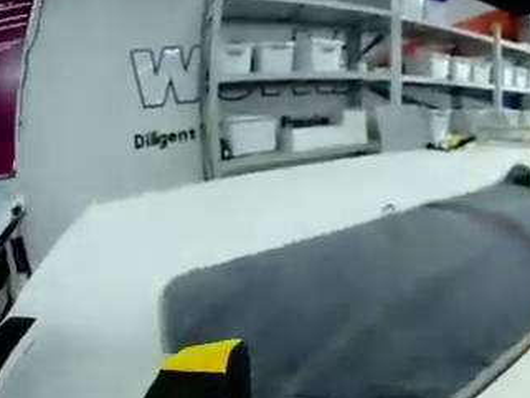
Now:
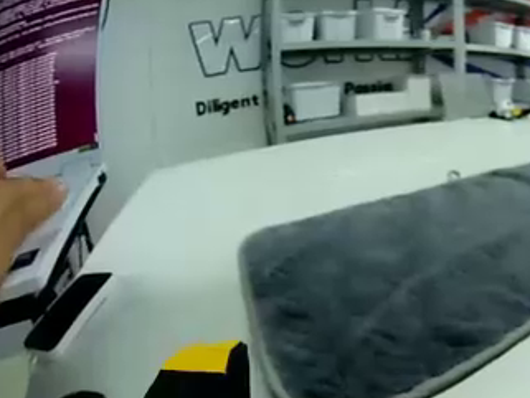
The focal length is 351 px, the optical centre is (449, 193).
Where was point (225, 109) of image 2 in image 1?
[163, 143]
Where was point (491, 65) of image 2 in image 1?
[427, 96]
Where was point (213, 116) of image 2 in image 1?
[151, 150]
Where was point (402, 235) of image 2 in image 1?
[334, 277]
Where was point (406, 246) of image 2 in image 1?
[339, 290]
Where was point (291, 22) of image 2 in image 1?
[230, 53]
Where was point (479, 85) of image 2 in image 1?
[416, 116]
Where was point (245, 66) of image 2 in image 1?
[183, 98]
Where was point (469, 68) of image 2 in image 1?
[405, 100]
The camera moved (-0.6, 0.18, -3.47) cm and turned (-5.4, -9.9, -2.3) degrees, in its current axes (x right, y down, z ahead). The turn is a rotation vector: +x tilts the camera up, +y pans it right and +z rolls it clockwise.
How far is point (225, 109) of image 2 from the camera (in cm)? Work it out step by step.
Match in image 1: (163, 143)
Lens distortion: too large to triangulate
Depth by eye ≈ 228.6 cm
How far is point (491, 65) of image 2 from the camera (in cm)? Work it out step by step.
Match in image 1: (427, 96)
Lens distortion: too large to triangulate
Depth by eye ≈ 385.6 cm
